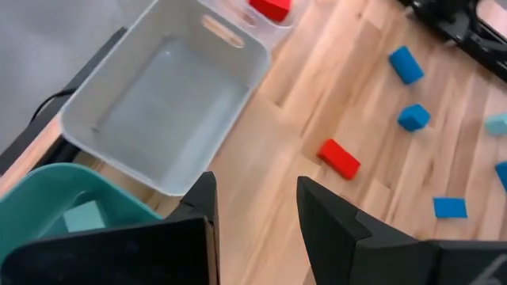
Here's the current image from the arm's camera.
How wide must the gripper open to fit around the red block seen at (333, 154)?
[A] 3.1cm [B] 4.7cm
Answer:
A
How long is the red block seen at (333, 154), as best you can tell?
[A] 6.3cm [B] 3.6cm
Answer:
A
